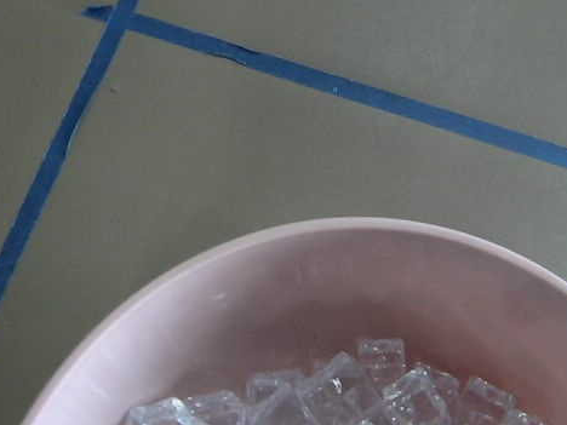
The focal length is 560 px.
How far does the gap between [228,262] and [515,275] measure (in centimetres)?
8.5

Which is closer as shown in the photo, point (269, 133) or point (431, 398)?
point (431, 398)

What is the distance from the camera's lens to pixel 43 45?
0.285m

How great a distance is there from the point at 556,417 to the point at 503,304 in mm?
54

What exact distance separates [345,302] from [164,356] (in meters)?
0.066

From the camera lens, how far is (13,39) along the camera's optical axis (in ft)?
0.940

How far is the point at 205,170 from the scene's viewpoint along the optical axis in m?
0.268

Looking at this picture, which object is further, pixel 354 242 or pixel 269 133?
pixel 269 133

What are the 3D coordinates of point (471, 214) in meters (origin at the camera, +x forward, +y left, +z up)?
(0.259, -0.089, -0.001)

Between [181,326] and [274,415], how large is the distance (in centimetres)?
5.2

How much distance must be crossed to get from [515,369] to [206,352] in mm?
113

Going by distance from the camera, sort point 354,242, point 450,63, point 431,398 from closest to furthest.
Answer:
1. point 354,242
2. point 431,398
3. point 450,63

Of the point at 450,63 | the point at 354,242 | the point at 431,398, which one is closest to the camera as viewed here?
the point at 354,242

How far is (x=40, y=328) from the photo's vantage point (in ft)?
0.833

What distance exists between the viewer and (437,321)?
0.655 feet

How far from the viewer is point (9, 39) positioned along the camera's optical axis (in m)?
0.287

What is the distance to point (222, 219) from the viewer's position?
0.263 meters

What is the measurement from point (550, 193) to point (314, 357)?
139 millimetres

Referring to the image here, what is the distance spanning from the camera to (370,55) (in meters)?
0.279

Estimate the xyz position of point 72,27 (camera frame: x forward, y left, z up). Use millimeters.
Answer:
(287, 104, 92)

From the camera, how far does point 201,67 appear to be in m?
0.280

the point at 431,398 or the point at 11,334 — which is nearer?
the point at 431,398

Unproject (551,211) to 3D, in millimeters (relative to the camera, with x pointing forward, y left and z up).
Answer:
(258, -127, 1)
